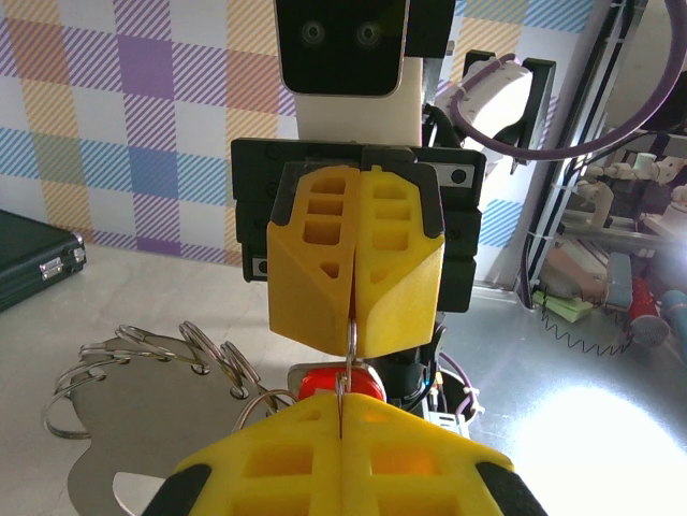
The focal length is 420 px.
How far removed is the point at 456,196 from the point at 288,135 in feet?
1.922

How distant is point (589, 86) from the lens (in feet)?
2.002

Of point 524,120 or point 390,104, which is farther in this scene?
point 524,120

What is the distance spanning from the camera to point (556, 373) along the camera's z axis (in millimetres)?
586

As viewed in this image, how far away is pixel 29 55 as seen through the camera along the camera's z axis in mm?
685

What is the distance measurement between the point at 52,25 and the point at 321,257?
2.638 ft

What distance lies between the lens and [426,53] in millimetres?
145

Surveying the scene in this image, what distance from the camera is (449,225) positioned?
17.1cm

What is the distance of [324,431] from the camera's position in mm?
74

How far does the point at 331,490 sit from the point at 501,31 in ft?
2.317

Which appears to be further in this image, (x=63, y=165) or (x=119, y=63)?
(x=63, y=165)

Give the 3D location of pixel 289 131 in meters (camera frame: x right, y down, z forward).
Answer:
(-0.081, -0.215, 0.709)

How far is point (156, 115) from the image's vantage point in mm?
715

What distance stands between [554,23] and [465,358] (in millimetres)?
498

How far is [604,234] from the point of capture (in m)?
1.090

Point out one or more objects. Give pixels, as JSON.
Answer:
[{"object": "key", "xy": [341, 382]}]

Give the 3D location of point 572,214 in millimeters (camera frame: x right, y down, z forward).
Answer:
(649, -124, 1155)

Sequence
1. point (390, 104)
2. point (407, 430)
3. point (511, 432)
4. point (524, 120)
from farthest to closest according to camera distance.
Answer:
point (511, 432), point (524, 120), point (390, 104), point (407, 430)
